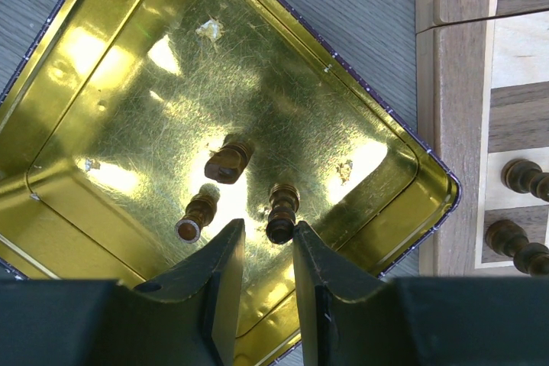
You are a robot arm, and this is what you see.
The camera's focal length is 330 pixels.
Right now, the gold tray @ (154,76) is 0.10 m from the gripper tips.
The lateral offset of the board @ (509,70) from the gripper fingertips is 0.11 m right.
